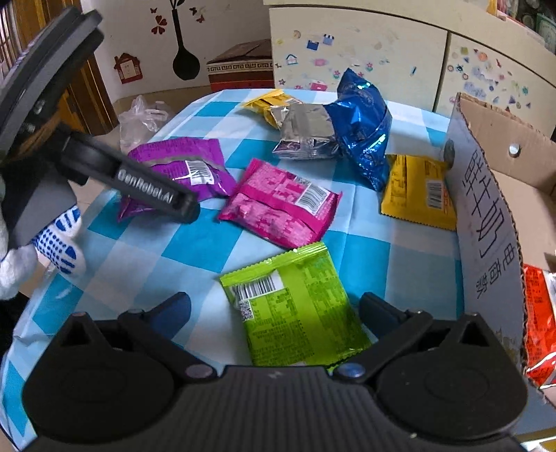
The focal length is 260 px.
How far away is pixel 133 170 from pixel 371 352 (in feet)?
0.41

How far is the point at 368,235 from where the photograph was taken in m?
0.18

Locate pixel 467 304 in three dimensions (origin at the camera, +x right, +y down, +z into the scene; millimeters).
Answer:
(126, 46, 130)

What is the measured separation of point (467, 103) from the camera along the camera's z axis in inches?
7.04

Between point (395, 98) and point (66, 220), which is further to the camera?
point (395, 98)

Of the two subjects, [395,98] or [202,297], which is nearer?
[202,297]

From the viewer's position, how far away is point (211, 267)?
0.17 meters

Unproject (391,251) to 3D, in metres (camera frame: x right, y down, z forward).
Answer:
(0.083, 0.013, 0.170)

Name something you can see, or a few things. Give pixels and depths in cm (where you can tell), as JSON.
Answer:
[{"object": "yellow packet", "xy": [268, 102], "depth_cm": 29.6}, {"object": "open cardboard box", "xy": [487, 208], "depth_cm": 12.4}, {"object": "green packet", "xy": [299, 306], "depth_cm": 12.9}, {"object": "red packet", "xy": [539, 323]}, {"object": "silver packet", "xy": [306, 132], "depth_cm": 23.0}, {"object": "blue bag", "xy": [365, 121], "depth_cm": 17.2}]

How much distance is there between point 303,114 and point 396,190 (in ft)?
0.41

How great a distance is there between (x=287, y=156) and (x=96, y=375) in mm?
226

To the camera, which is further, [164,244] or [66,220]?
[164,244]

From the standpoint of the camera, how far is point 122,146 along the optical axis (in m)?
0.74

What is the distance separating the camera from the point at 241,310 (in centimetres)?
14.1

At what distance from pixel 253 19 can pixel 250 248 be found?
0.84 meters

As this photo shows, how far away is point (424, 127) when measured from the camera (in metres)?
0.28

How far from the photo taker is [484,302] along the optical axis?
0.11 metres

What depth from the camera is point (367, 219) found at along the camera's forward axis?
18.9cm
